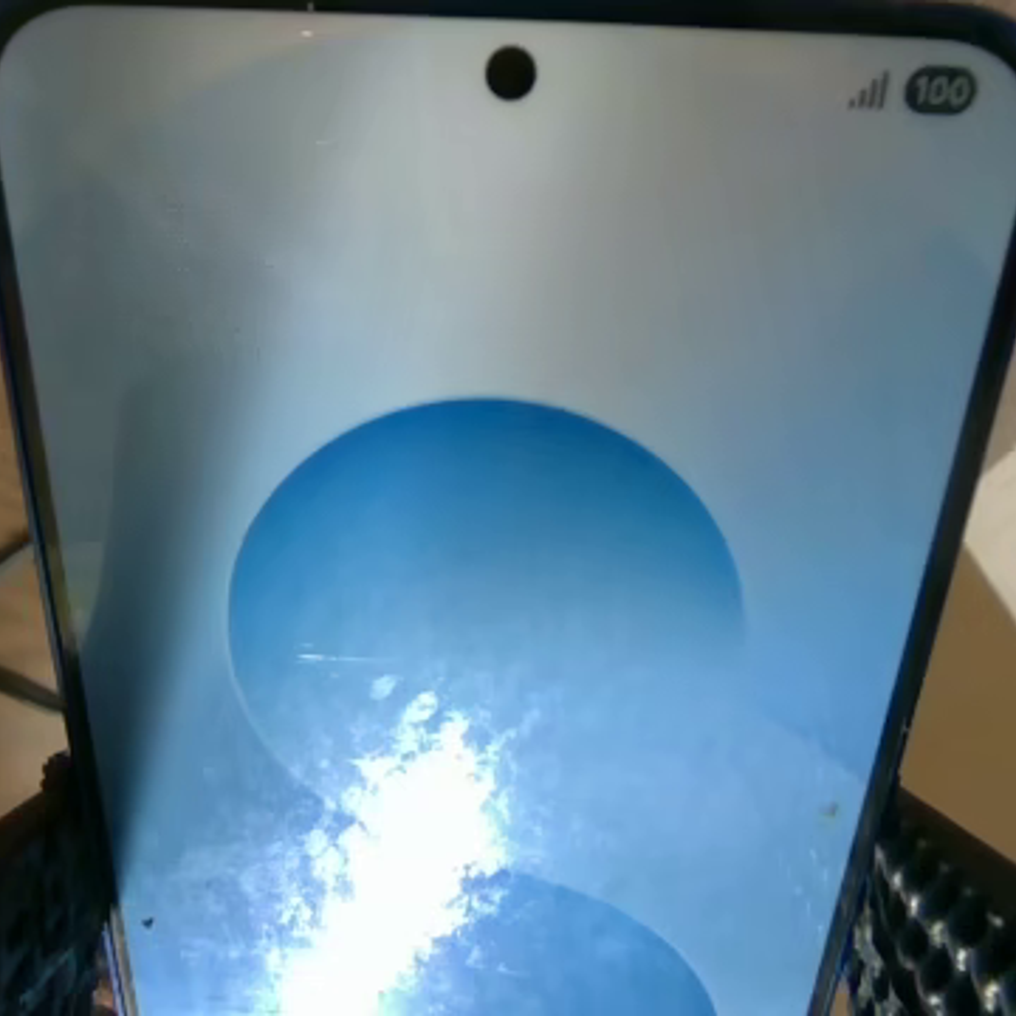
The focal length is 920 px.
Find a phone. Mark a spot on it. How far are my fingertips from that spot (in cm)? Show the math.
Where the fingertips would meet: pixel (472, 834), depth: about 9.5 cm
Phone: pixel (509, 294), depth: about 6.9 cm
Ahead = object depth - fingertip depth = 6.9 - 9.5 = -2.6 cm
Right of the fingertips: about 0.3 cm
Down from the fingertips: about -5.0 cm
Straight-line distance = sqrt(ahead^2 + right^2 + down^2) = sqrt((-2.6)^2 + 0.3^2 + (-5.0)^2) = 5.6 cm
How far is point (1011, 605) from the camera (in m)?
0.945
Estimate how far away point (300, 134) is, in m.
0.065
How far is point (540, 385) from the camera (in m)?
0.072
